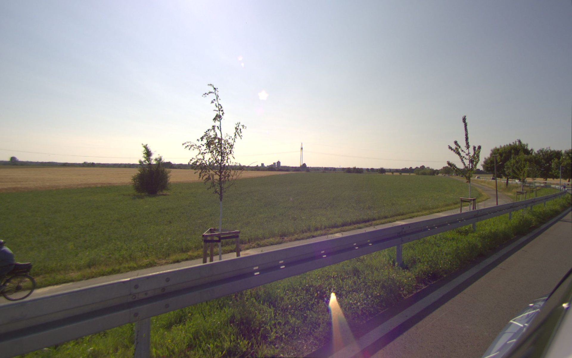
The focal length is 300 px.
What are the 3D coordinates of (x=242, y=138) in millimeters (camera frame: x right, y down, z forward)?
(-835, -746, 6139)

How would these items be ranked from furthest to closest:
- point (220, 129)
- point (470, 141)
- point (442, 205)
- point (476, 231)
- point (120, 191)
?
point (120, 191) > point (442, 205) > point (470, 141) > point (476, 231) > point (220, 129)

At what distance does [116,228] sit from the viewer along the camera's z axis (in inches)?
680

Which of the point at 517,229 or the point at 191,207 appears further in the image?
the point at 191,207

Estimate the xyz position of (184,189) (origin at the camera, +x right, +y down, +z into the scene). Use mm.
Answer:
(-15876, 2121, 47888)

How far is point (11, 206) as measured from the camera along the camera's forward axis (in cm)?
2390

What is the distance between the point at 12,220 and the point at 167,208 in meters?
10.0

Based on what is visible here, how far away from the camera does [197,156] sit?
20.2ft

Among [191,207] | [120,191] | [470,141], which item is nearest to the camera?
[470,141]

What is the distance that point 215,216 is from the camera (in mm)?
22241

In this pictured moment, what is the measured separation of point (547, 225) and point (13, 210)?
3141cm

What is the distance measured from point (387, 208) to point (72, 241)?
24769 mm

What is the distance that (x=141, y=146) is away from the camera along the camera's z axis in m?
39.7

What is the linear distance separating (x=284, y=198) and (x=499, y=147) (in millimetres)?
56165

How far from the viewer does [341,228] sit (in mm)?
20095

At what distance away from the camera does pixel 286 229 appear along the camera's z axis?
59.3 feet

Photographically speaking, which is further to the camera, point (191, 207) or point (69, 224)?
point (191, 207)

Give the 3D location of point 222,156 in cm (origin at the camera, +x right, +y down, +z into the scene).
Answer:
(-124, -38, 623)

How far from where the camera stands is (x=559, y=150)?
3123 inches

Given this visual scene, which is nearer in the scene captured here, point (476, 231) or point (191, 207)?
point (476, 231)

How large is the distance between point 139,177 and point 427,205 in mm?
34503

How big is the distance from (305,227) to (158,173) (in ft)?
89.2

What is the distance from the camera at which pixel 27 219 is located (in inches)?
753
